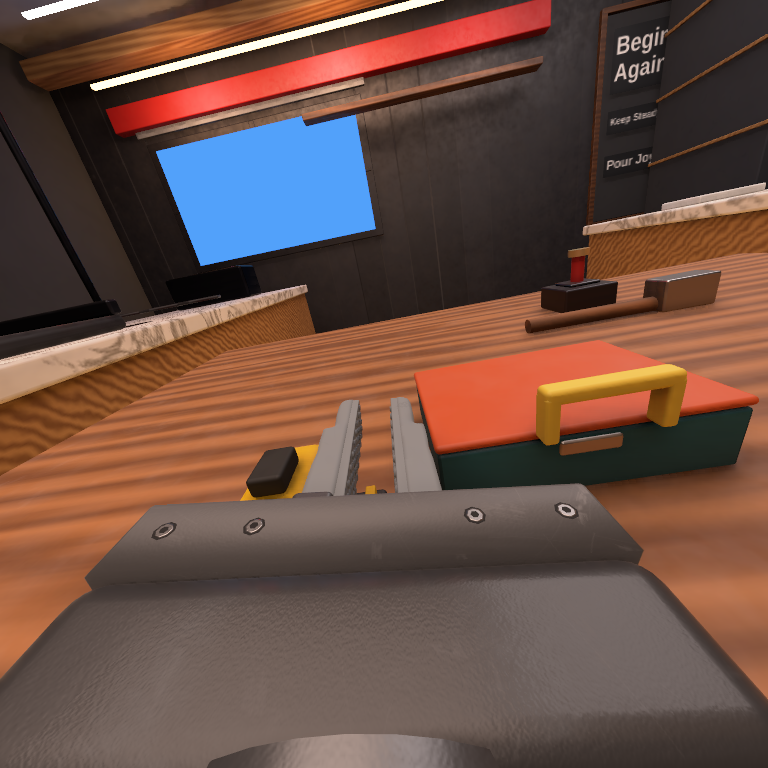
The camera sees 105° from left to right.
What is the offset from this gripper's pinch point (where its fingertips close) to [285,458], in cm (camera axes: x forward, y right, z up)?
(-2.8, -4.1, -1.7)

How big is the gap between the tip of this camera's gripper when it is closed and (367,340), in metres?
0.523

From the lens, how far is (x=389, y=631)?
0.150ft

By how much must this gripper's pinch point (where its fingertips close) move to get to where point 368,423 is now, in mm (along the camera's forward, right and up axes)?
(150, -12, -25)

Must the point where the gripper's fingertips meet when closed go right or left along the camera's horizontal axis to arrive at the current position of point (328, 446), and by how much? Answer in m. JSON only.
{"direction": "left", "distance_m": 0.018}

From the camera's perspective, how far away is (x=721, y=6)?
214.6 centimetres

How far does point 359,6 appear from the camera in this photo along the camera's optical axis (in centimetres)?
239.9

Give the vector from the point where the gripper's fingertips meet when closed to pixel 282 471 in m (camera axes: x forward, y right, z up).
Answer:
(-0.036, -0.040, -0.021)

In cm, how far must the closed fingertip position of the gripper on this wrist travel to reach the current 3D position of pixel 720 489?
20.1

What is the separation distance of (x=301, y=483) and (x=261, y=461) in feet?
0.072

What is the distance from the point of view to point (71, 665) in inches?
1.72

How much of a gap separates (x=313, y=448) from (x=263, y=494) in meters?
0.036

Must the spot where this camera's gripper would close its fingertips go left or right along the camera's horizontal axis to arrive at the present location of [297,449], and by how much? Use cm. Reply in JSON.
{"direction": "left", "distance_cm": 4.3}

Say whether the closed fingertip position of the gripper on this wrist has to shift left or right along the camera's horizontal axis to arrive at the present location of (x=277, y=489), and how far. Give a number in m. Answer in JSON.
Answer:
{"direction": "left", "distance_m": 0.041}

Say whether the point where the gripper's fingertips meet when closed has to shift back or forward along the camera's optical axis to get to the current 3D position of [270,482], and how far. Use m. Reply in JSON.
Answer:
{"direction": "back", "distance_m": 0.039}

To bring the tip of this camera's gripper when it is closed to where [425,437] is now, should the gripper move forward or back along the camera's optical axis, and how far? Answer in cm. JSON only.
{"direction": "back", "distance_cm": 4.3}

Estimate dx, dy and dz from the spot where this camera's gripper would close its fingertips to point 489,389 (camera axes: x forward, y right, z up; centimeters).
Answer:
(6.6, 8.7, 1.3)

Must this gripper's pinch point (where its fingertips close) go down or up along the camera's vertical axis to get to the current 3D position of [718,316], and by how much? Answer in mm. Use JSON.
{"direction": "up", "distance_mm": 111}

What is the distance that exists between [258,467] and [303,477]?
2.0 centimetres

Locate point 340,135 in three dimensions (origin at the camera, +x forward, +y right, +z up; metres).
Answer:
(2.826, -0.421, 2.403)
